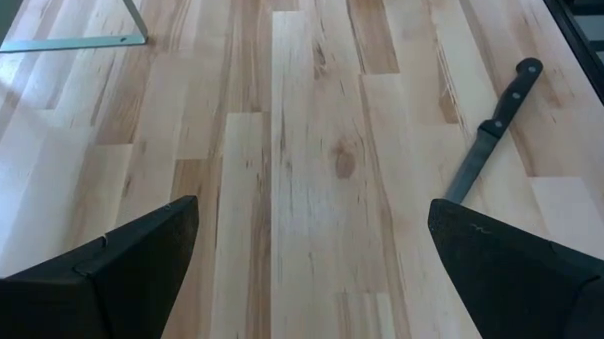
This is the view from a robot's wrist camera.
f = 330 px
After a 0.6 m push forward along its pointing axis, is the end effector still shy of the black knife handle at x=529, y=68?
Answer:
Nope.
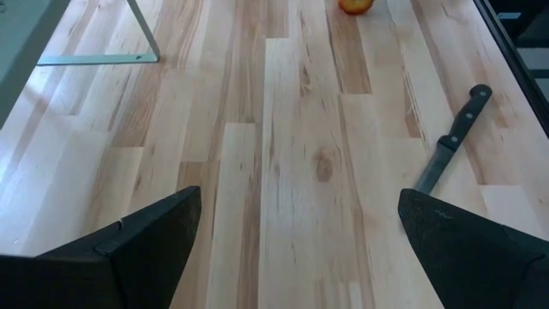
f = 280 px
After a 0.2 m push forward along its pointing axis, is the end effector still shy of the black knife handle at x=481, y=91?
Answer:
Yep.
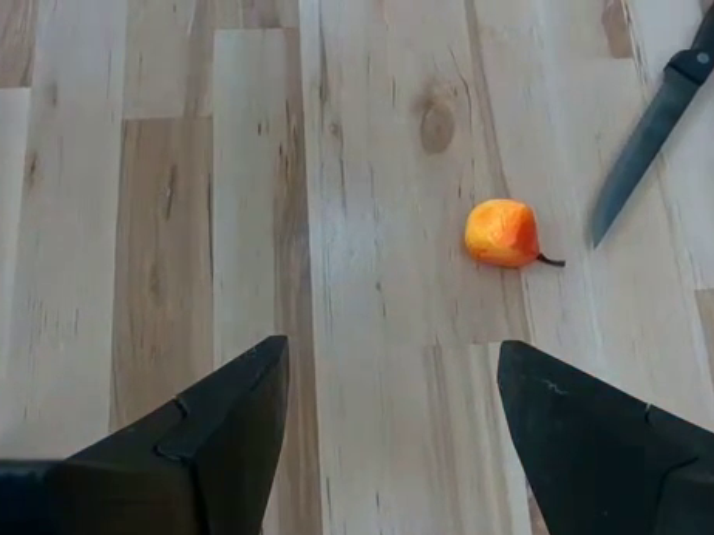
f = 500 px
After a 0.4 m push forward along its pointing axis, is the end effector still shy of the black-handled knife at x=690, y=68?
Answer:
Nope.
